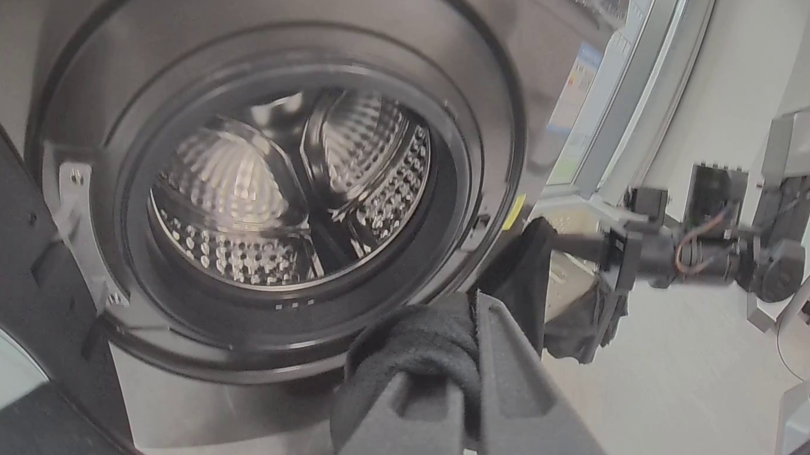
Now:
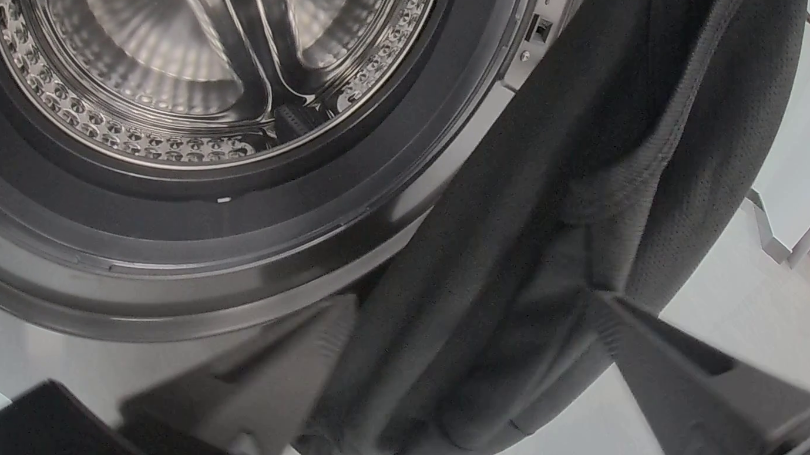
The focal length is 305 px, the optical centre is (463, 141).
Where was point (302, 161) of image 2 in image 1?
[340, 284]
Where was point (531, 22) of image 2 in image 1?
[476, 219]
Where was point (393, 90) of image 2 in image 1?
[395, 247]
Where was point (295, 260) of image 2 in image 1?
[336, 342]
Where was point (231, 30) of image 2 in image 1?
[282, 164]
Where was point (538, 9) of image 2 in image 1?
[480, 212]
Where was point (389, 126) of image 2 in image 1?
[392, 270]
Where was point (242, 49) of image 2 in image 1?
[288, 177]
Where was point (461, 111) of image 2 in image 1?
[432, 269]
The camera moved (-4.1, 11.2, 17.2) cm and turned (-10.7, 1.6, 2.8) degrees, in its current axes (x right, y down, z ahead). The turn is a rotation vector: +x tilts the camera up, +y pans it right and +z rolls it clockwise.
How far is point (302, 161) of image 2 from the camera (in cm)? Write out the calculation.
Same point in image 1: (340, 284)
Lens distortion: too large to triangulate
Depth: about 21.9 cm
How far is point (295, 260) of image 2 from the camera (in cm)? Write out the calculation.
Same point in image 1: (336, 342)
Lens distortion: too large to triangulate
Depth: about 18.2 cm
